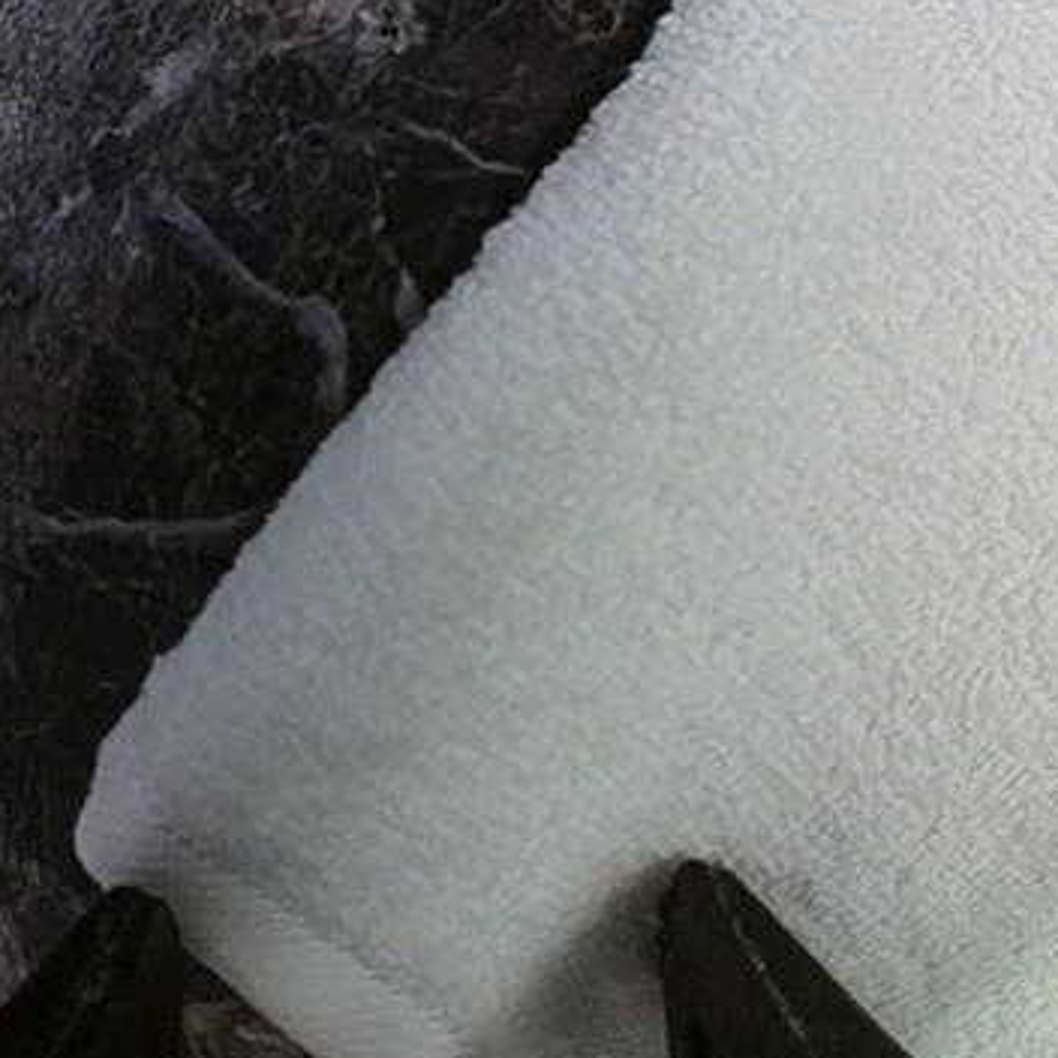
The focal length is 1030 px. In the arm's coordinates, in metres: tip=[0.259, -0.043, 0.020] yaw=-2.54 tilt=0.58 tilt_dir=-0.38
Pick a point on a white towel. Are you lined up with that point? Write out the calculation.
White towel: pixel (861, 509)
Where the gripper would land: (449, 897)
Error right in the picture ≈ 0.041 m
Error up in the picture ≈ 0.041 m
Picture right, in the arm's axes = (cos(yaw), sin(yaw)) = (cos(-2.54), sin(-2.54)) = (-0.824, -0.566)
Picture up, in the arm's axes = (-sin(yaw), cos(yaw)) = (0.566, -0.824)
Move = error right · picture right + error up · picture up = 0.041 · (-0.824, -0.566) + 0.041 · (0.566, -0.824) = (-0.011, -0.057) m
Goal = tip + move = (0.259, -0.043) + (-0.011, -0.057) = (0.248, -0.100) m
Distance to move = √((-0.011)² + (-0.057)²) = 0.058 m
Lined up (within 0.02 m)? 0.058 ≥ 0.02, so no
